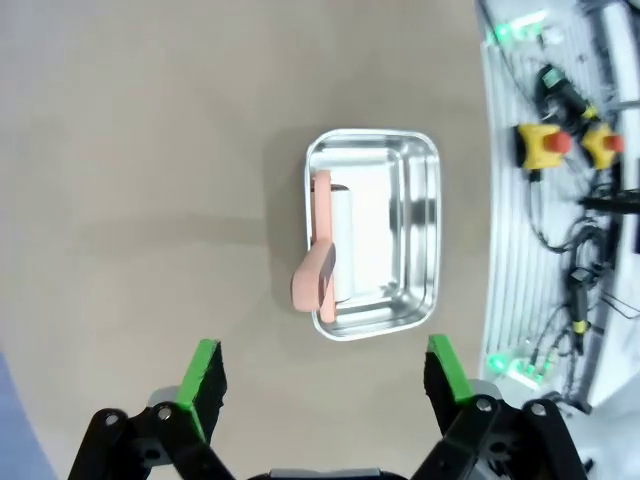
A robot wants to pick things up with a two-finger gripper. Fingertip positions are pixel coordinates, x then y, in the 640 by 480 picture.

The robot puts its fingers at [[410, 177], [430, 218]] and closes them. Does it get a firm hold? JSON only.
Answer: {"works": false, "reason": "finger_hits_object"}

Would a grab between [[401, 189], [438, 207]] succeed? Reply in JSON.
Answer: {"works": false, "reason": "off_balance"}

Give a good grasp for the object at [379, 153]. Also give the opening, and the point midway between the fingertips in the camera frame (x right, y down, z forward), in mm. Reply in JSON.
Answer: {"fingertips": [[285, 162], [361, 212]], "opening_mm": 84, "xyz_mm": [5, -52, 321]}

